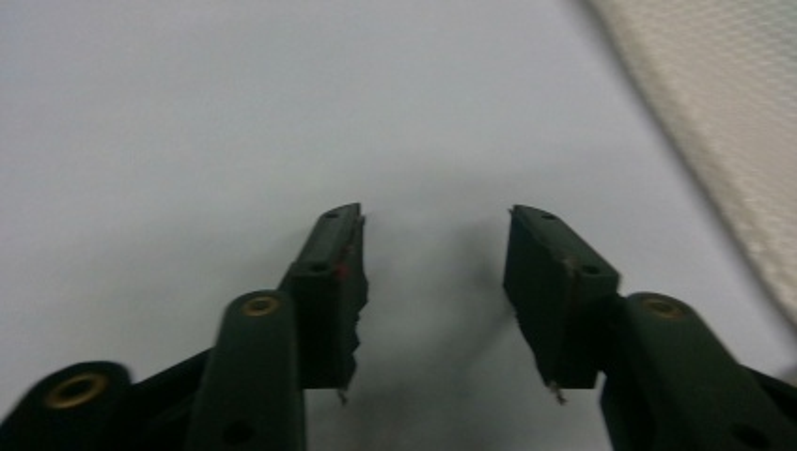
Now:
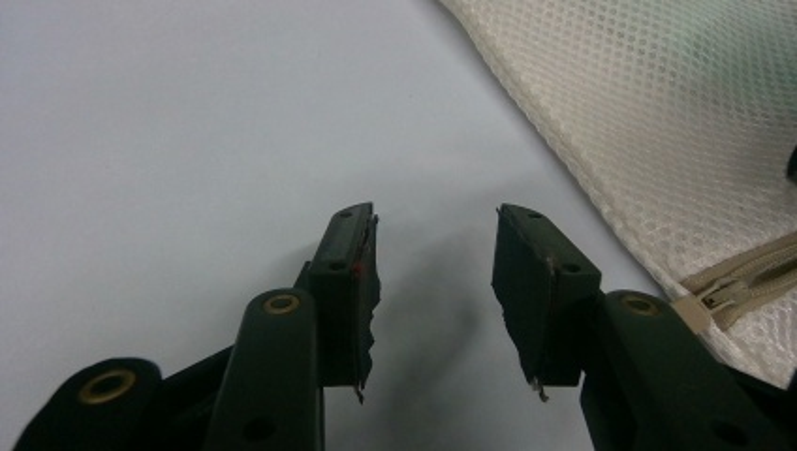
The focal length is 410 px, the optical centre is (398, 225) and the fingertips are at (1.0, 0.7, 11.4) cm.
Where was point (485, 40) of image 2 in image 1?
[632, 36]
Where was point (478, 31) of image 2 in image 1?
[622, 25]
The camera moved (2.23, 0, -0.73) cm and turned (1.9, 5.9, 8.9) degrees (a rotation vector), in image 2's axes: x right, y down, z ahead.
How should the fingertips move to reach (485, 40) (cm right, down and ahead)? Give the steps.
Match in image 1: (632, 36)
Lens distortion: small
With the camera's turn undone = (632, 36) rotated by (-1.9, -5.9, -8.9) degrees = (548, 32)
Shift in x = 548 - 485 = 63 px
Pixels from centre = 548 - 398 = 150 px
Depth = (focal length * move right - pixels from centre * move ahead) / shift = (410 * 2.23 - 150 * (-0.73)) / 63 = (914.3 - (-109.5)) / 63 = 1023.8 / 63 = 16.3 cm
Right of the camera = (x - centre x) * depth / focal length = (485 - 398) * 16.3 / 410 = 3.5 cm
Down from the camera = (y - centre y) * depth / focal length = (40 - 225) * 16.3 / 410 = -7.4 cm
From the fingertips = (right, down, depth) - fingertips = (3.5, -7.4, 16.3) - (1.0, 0.7, 11.4) = (2.5, -8.1, 4.9) cm
Between the fingers? no
